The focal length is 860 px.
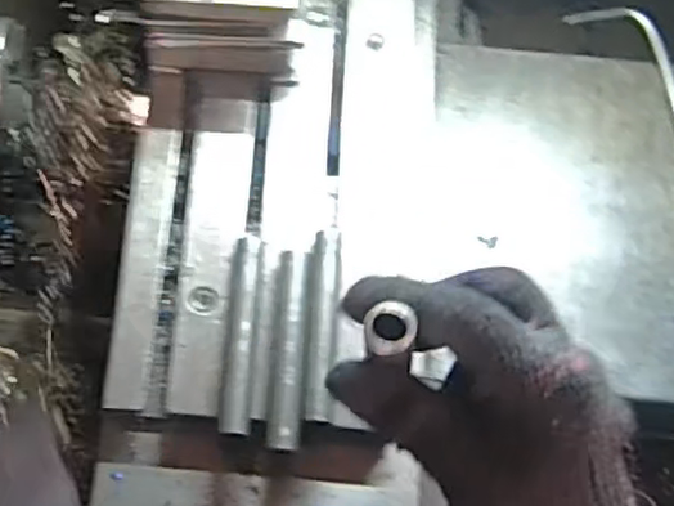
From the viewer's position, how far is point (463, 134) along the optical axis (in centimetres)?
70.6

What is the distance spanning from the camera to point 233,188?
22.79 inches

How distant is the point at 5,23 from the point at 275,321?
0.247m

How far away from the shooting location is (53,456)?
0.516 meters

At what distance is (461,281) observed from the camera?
35.3 cm

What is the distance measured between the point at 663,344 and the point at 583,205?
12.3cm

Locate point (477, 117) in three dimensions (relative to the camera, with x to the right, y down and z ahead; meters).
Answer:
(0.109, -0.105, 0.716)

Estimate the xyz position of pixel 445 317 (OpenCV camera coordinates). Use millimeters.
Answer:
(40, 25, 328)

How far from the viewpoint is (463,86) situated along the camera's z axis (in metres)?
0.724

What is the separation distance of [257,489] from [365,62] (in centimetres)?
30.9

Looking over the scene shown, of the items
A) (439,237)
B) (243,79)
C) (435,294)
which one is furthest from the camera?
(439,237)

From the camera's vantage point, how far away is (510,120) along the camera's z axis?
72.3cm

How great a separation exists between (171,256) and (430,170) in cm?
21.8

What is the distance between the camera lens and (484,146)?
0.708 m

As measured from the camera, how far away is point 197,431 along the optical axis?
532 millimetres

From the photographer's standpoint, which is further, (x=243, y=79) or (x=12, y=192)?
(x=12, y=192)

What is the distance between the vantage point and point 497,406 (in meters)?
0.316

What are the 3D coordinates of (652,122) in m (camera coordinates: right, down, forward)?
(0.251, -0.102, 0.742)

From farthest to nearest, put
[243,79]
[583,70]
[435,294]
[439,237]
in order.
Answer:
[583,70] → [439,237] → [243,79] → [435,294]

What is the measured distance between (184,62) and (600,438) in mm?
389

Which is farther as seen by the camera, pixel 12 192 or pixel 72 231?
pixel 12 192

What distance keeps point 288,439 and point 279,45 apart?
0.876 ft

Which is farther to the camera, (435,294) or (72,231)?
(72,231)
